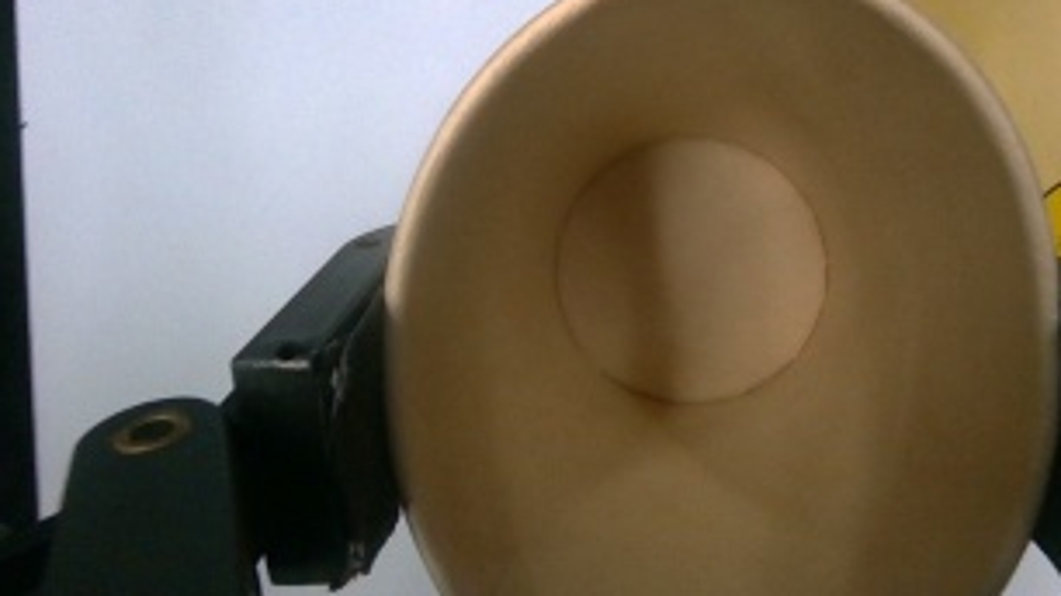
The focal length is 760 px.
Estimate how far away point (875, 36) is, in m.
0.075
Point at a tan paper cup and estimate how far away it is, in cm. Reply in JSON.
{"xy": [726, 323], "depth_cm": 14.3}
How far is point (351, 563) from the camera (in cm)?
7.0
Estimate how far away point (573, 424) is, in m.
0.113
